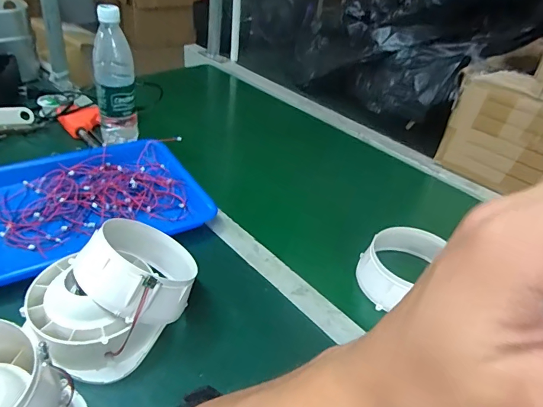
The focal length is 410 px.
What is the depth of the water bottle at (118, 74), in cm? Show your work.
Edges: (106, 3), (120, 143)
Physical size ≈ 23.8 cm
Size in pixels = sqrt((120 - 106)^2 + (143 - 3)^2) = 141 px
Depth = focal length * physical size / size in pixels = 410 * 23.8 / 141 = 69.2 cm
